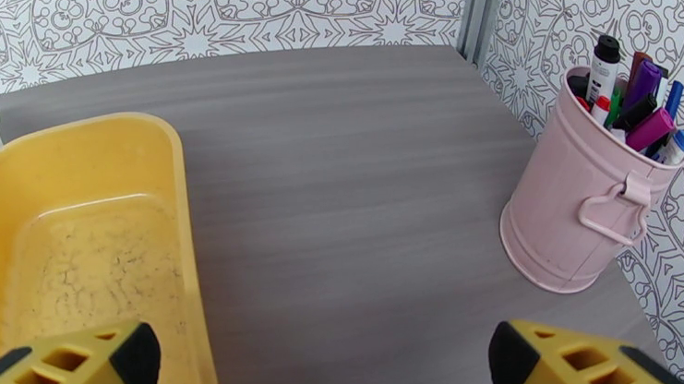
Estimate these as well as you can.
If air were blown at the yellow tub at pixel (85, 261) from the outside inward toward the photo's middle, which way would the yellow tub at pixel (85, 261) be pushed, left or right?
right
If the hand sits mid-frame, which side of it, right or left, has more room to spare because of the yellow tub at pixel (85, 261)?
right
If the pink pen cup at pixel (574, 215) gets towed away from the middle of the image, which side goes last, left or right?
left
